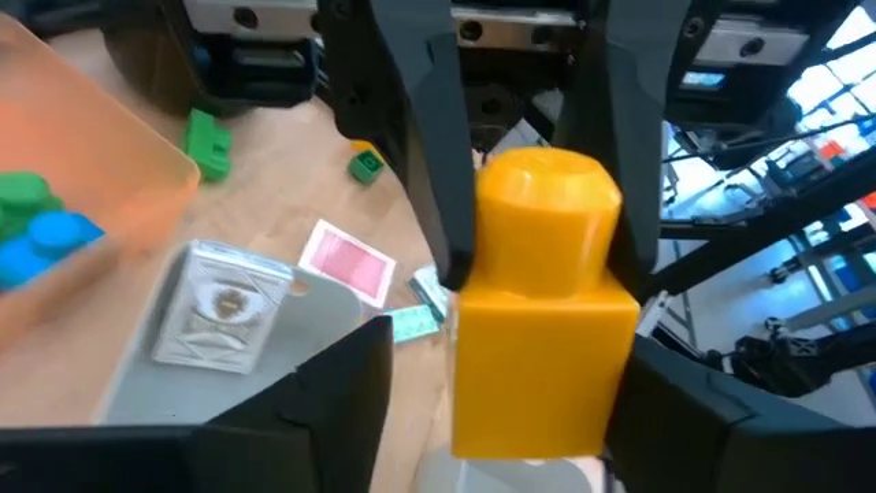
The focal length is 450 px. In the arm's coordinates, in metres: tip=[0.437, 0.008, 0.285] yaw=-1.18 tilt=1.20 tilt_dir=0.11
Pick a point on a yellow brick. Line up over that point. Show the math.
Yellow brick: pixel (542, 304)
Going straight down, the gripper lands at: (482, 328)
Error right in the image ≈ -0.012 m (measured parallel to the ground, though from here the point appears right of the landing spot)
Error up in the image ≈ -0.017 m (measured parallel to the ground, though from here the point appears above the landing spot)
Image right, in the arm's axes = (cos(yaw), sin(yaw)) = (cos(-1.18), sin(-1.18)) = (0.381, -0.925)
Image up, in the arm's axes = (-sin(yaw), cos(yaw)) = (0.925, 0.381)
Move = error right * image right + error up * image up = -0.012 * (0.381, -0.925) + (-0.017) * (0.925, 0.381) = (-0.020, 0.005) m
New position = tip + move = (0.437, 0.008) + (-0.020, 0.005) = (0.417, 0.013) m
Length of the move = sqrt((-0.020)^2 + 0.005^2) = 0.021 m
Lined up to begin with (within 0.02 m)? 0.021 >= 0.02, so no
